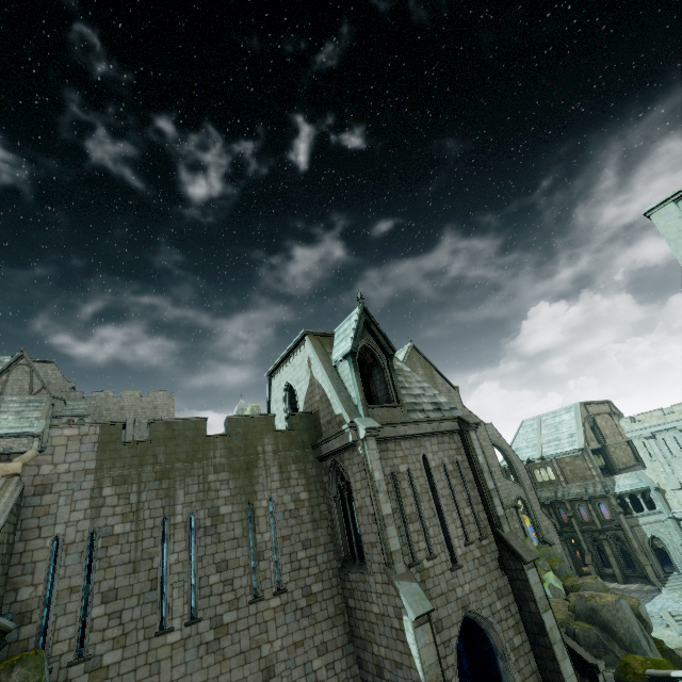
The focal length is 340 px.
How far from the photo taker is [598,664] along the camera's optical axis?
14.7 metres

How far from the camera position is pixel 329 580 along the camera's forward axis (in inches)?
586

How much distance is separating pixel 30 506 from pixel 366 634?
1295 cm

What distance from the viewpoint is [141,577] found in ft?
39.1

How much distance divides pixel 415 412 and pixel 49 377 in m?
53.1

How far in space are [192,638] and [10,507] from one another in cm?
731

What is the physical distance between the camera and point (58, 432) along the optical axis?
1261 centimetres

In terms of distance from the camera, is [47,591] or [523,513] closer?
[47,591]

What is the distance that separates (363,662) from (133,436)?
4550 centimetres

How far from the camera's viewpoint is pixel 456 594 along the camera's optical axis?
13852mm

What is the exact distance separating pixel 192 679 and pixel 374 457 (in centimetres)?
941

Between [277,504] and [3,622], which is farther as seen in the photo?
[277,504]

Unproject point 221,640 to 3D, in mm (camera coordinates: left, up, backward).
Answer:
(4263, -10666, -12125)

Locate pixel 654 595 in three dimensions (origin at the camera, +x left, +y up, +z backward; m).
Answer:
(-32.21, -26.09, -35.00)

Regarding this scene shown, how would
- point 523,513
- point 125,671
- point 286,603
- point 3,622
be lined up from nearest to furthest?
point 3,622
point 125,671
point 286,603
point 523,513

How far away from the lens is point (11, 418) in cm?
3562

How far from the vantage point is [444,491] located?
1595 centimetres

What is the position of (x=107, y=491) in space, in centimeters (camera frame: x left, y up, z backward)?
(859, -554, -1252)

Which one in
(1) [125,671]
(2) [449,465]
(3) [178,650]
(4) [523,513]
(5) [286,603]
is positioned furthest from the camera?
(4) [523,513]

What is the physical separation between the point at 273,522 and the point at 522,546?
37.1 ft

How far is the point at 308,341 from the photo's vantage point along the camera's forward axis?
62.0 feet

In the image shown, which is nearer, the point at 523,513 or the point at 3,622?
the point at 3,622

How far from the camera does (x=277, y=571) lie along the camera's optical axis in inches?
560
